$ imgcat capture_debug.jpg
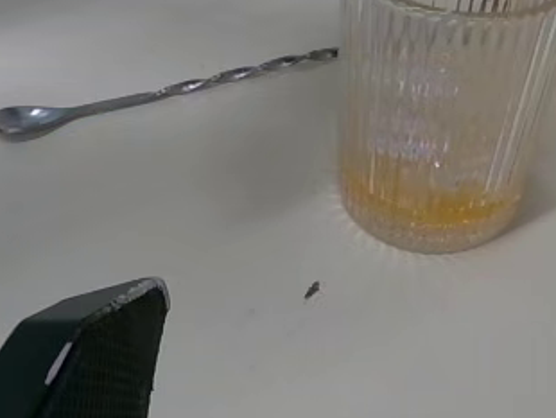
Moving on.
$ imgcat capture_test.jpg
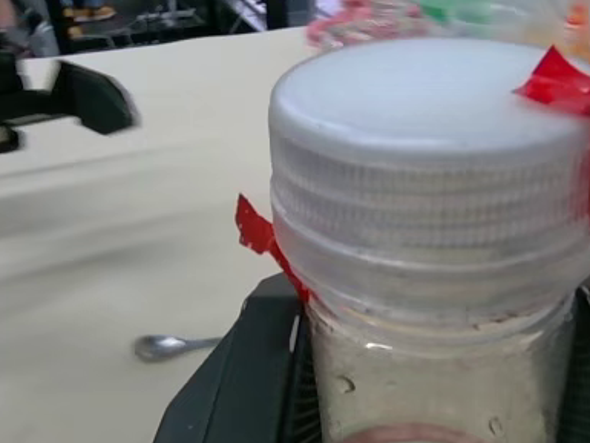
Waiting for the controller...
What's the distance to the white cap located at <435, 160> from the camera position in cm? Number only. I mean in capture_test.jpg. 5.4
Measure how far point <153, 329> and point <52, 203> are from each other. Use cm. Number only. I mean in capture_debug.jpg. 17.6
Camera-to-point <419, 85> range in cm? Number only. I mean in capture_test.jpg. 6.8
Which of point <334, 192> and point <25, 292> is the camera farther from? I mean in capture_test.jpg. point <25, 292>
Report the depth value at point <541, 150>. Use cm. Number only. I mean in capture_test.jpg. 5.5
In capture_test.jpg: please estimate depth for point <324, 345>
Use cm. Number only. 7.3
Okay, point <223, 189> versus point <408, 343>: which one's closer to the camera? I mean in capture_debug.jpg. point <408, 343>
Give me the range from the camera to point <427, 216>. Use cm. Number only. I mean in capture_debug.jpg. 23.0
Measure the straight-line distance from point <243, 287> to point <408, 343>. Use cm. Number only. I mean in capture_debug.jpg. 5.7
